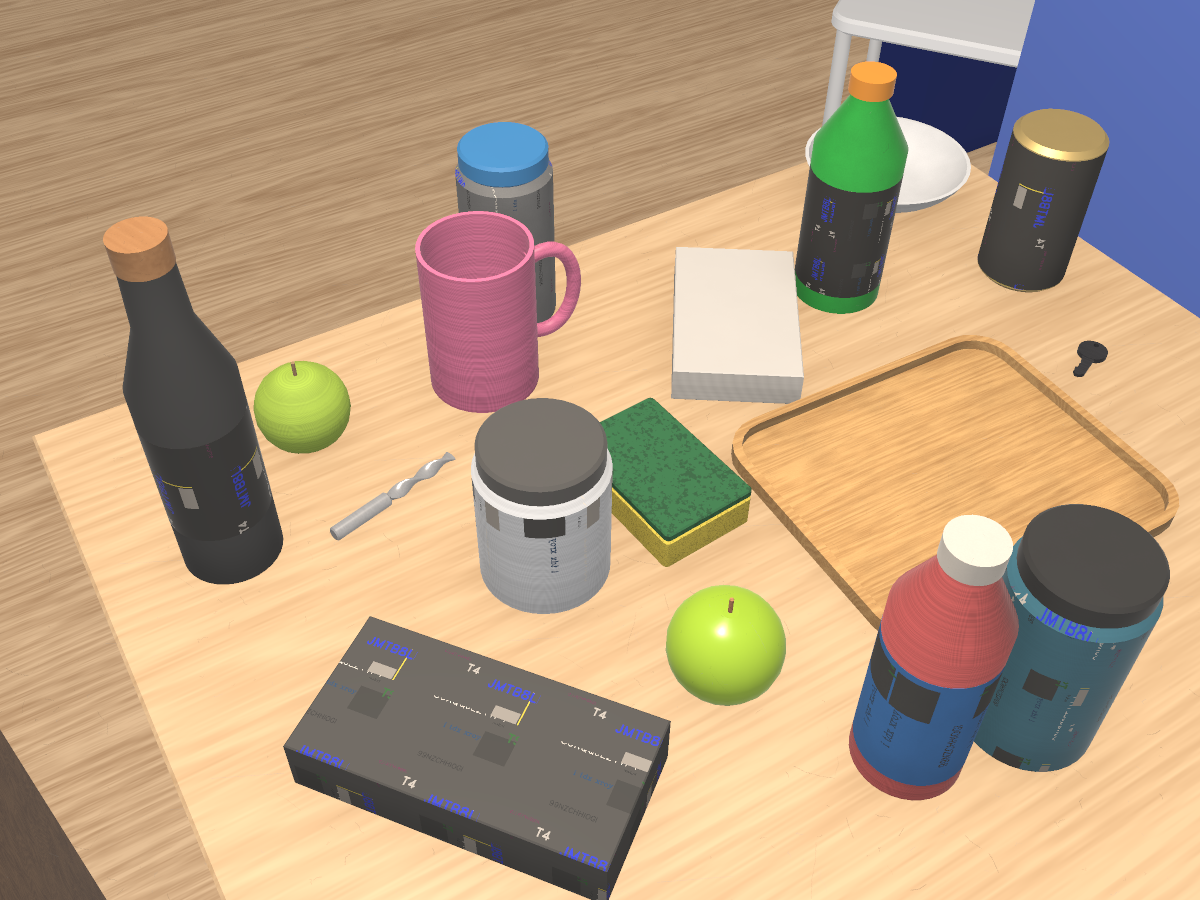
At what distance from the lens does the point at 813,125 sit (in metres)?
2.801

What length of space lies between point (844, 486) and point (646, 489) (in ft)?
0.443

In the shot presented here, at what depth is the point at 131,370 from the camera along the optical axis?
2.079 ft

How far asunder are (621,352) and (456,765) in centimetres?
36.7

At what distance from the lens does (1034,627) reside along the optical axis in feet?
1.895

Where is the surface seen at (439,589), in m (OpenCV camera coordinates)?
(-0.095, 0.083, 0.734)

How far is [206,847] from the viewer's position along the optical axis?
2.030ft

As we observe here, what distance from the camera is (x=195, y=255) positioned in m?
2.440

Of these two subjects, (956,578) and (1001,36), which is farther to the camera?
(1001,36)

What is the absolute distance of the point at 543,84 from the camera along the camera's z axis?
2921 millimetres

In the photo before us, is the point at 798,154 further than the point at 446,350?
Yes

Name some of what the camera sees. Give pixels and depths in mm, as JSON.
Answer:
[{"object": "tray", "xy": [935, 462], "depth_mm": 807}, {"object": "bottle", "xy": [936, 663], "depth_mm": 557}]

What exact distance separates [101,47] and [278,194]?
83.6cm

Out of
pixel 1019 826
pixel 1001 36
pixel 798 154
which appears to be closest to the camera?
pixel 1019 826

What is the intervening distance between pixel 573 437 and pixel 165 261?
0.226m

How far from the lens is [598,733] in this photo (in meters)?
0.624

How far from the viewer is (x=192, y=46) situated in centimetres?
303.8

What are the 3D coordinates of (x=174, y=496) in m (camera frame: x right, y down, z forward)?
(-0.236, 0.026, 0.684)
